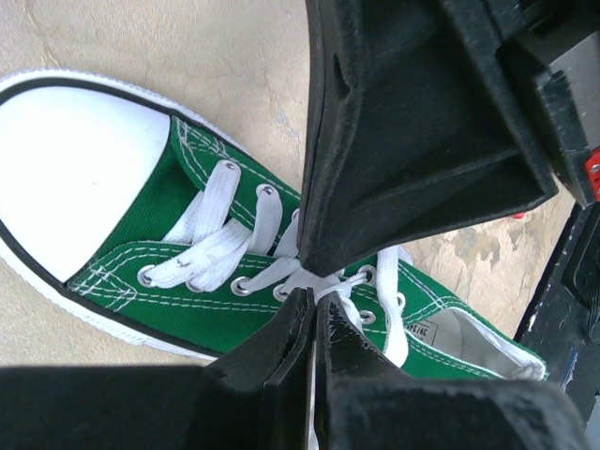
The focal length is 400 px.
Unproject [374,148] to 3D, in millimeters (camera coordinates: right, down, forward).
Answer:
(18, -19, 97)

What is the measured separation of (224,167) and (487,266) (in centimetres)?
21.1

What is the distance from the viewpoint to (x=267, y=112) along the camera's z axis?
211 millimetres

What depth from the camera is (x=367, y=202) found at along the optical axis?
0.363 ft

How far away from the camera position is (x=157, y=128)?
0.498 ft

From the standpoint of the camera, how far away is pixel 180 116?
0.159 meters

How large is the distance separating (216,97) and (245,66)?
23 mm

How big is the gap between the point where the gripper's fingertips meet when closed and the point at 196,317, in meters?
0.050

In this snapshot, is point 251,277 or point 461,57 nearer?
point 461,57

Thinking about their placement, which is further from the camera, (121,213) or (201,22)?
(201,22)

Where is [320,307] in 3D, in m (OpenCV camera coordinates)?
(0.006, 0.024, 0.120)

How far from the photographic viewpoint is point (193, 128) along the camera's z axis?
0.159m

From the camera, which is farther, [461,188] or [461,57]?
[461,188]

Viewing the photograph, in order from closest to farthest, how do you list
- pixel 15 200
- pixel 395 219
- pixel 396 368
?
1. pixel 396 368
2. pixel 395 219
3. pixel 15 200

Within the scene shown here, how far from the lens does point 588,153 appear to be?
0.254ft

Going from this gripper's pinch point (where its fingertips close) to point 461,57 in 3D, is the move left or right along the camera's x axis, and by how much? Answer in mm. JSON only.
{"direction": "right", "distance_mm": 25}

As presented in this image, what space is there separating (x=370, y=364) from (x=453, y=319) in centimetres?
12.2

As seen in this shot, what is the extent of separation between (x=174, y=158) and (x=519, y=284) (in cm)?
26.5

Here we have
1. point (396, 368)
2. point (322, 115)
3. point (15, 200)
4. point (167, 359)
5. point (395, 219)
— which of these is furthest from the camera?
point (167, 359)

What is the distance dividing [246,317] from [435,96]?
11.6 cm

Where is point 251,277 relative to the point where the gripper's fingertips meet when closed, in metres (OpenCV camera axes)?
(-0.025, -0.006, 0.013)

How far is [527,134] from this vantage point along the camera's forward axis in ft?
0.271

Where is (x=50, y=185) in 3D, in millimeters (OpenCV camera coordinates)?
(-83, -13, 143)

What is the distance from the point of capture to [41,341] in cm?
17.1

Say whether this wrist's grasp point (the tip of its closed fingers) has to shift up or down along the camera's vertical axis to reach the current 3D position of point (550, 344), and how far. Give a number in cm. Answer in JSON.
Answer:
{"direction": "down", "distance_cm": 6.9}

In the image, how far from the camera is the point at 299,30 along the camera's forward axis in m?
0.220

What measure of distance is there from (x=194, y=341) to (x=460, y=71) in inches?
5.46
